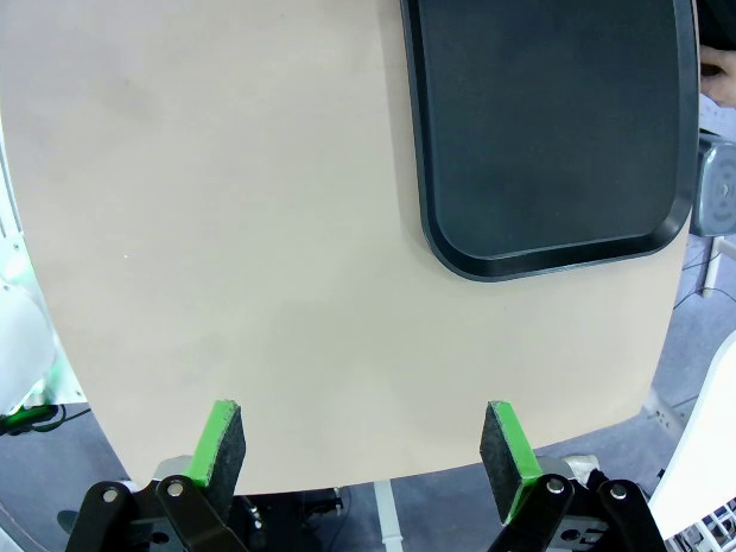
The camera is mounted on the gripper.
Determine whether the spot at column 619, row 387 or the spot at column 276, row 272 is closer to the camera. the spot at column 276, row 272
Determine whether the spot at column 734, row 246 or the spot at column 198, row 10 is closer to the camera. the spot at column 198, row 10
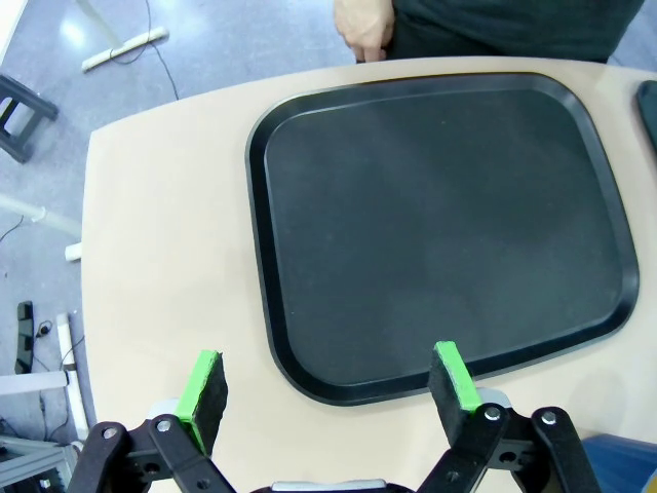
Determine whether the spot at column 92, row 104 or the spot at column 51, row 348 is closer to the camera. the spot at column 51, row 348
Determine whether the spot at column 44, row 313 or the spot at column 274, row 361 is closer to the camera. the spot at column 274, row 361
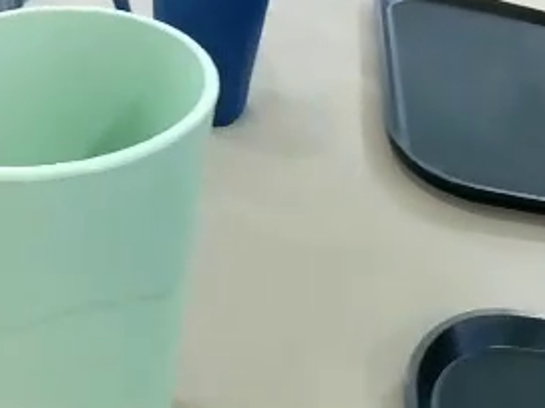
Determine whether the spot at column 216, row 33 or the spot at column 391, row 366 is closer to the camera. the spot at column 391, row 366
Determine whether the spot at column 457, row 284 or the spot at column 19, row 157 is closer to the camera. the spot at column 19, row 157
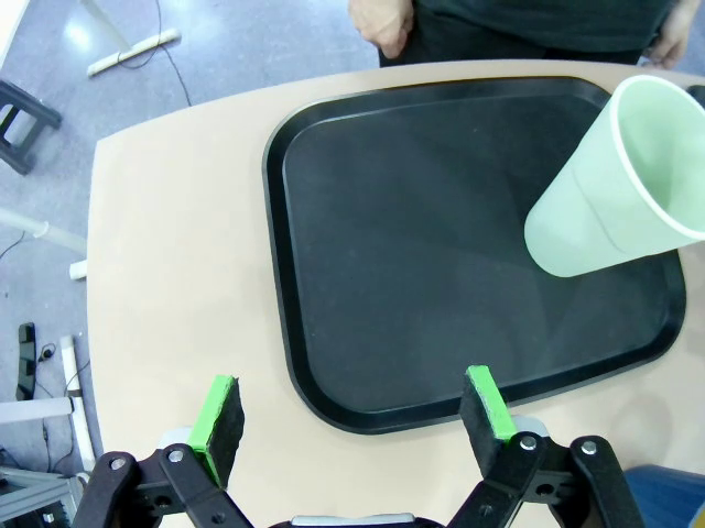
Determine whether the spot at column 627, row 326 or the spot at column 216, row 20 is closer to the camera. the spot at column 627, row 326
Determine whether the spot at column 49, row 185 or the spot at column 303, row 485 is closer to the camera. the spot at column 303, row 485
